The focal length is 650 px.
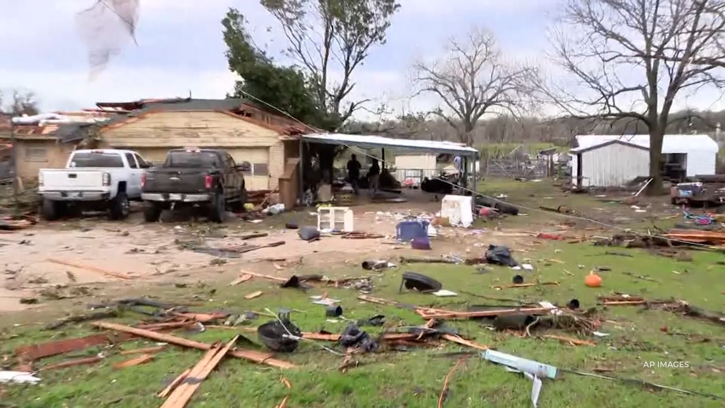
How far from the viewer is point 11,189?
20.0 meters

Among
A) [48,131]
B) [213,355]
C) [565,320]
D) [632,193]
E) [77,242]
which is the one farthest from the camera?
[632,193]

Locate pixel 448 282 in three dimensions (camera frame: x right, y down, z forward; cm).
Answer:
(126, 116, 950)

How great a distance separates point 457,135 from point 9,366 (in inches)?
2250

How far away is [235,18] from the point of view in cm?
3278

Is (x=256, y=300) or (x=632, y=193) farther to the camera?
(x=632, y=193)

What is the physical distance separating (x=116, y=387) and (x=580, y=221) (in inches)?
669

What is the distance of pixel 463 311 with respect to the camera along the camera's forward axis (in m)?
7.36

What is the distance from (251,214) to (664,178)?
27.7m

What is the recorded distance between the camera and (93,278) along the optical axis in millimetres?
9836

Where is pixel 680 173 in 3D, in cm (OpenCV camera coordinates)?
(1868, -176, 3794)

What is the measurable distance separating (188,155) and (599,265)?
11.7 m

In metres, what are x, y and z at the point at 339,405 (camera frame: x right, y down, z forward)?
(-0.16, 1.42, 4.56)

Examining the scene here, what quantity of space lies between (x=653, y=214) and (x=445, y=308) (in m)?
16.9

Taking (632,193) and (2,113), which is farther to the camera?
(632,193)

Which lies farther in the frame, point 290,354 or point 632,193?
point 632,193

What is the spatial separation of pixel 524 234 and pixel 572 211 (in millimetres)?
7840

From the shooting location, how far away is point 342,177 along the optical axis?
36469 millimetres

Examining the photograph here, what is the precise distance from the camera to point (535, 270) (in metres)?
10.8

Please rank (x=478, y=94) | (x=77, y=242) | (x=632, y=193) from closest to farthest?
1. (x=77, y=242)
2. (x=632, y=193)
3. (x=478, y=94)

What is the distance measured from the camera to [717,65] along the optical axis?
19547 millimetres

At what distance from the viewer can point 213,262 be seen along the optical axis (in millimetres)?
11344

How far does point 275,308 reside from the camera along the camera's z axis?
7.63 meters
